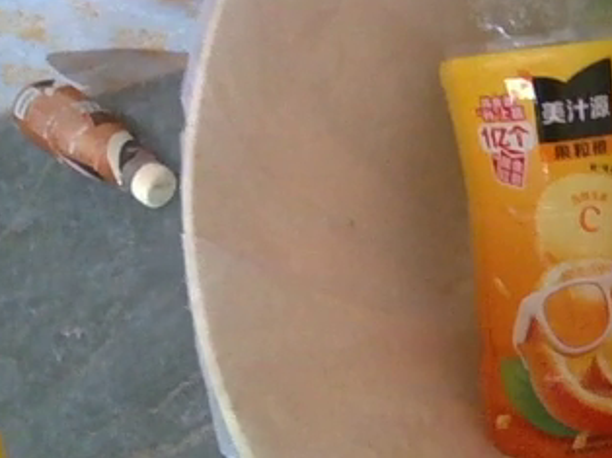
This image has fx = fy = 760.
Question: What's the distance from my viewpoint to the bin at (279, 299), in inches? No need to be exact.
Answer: Close to 7 inches.

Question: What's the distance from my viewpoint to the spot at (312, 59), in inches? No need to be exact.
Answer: Close to 9 inches.

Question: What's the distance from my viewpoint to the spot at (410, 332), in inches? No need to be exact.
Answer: Close to 9 inches.

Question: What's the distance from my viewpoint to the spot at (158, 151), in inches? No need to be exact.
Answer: Close to 25 inches.

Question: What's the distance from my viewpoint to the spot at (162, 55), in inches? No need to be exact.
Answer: Close to 26 inches.

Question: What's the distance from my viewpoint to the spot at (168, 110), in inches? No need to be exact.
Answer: Close to 25 inches.

